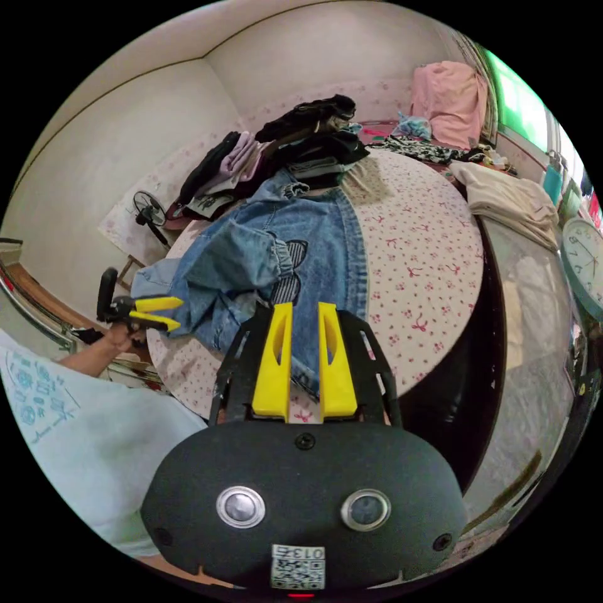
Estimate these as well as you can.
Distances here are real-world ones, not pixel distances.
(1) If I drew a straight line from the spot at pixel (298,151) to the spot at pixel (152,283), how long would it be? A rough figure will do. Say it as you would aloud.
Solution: seventy-nine centimetres
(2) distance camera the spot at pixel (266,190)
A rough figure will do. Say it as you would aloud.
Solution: fifty-four centimetres
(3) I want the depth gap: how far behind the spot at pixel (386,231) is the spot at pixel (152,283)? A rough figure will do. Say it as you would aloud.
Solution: twenty-two centimetres
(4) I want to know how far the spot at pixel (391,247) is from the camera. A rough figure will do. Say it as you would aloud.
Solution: thirty-six centimetres
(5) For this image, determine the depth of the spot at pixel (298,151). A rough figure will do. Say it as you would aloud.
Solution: forty-six centimetres
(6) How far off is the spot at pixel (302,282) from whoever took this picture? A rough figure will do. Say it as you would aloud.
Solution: thirty-nine centimetres
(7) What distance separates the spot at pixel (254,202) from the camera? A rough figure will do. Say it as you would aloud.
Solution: fifty-six centimetres
